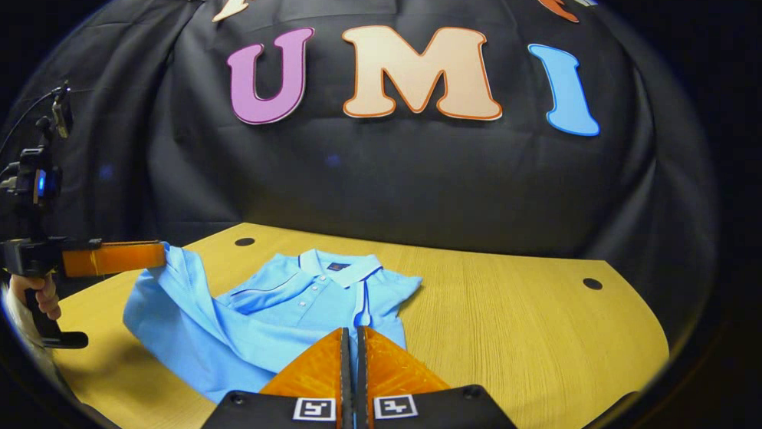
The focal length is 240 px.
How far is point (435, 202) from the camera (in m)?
0.545
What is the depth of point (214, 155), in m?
0.647
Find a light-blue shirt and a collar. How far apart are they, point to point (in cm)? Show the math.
Light-blue shirt: pixel (340, 289), depth ≈ 39.9 cm
Collar: pixel (364, 264), depth ≈ 49.2 cm
Gap across the image ≈ 5.5 cm
Depth gap = 49.2 − 39.9 = 9.3 cm
Straight-line distance = √(gap across the image² + depth gap²) = √(5.5² + 9.3²) = 10.8 cm
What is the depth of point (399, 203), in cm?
57.2
